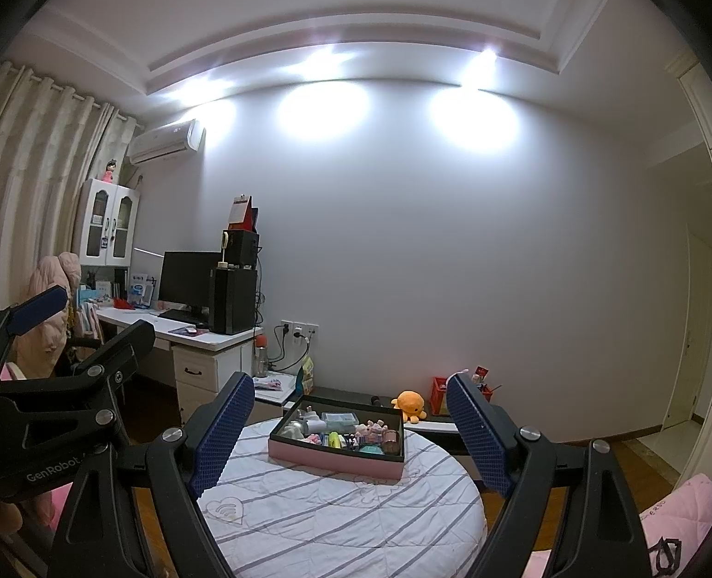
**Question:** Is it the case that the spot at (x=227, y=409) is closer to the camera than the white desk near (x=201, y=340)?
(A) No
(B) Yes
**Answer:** (B) Yes

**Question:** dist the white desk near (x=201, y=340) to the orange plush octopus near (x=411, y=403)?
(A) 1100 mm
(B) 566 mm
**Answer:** (A) 1100 mm

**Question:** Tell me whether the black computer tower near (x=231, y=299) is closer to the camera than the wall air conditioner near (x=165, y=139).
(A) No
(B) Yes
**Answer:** (B) Yes

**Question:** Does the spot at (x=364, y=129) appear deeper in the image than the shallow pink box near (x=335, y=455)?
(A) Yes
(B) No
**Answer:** (A) Yes

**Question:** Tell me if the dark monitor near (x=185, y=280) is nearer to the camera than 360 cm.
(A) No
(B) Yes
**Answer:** (B) Yes

